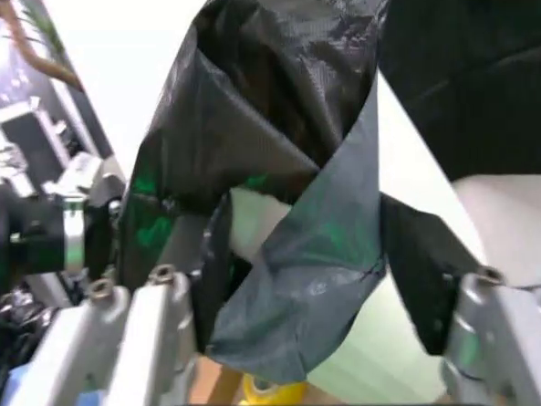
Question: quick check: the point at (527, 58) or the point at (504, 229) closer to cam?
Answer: the point at (527, 58)

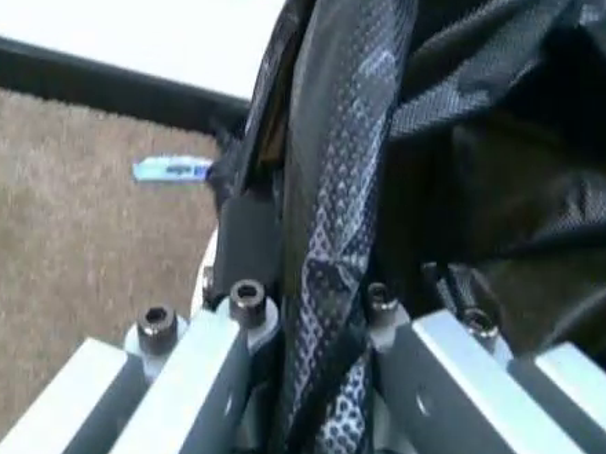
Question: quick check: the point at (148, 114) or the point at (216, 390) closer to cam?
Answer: the point at (216, 390)

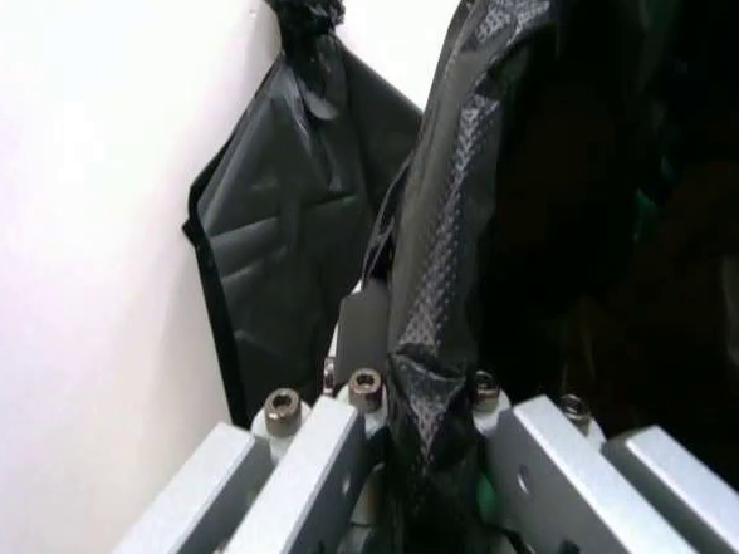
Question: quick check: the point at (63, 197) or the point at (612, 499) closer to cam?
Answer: the point at (612, 499)

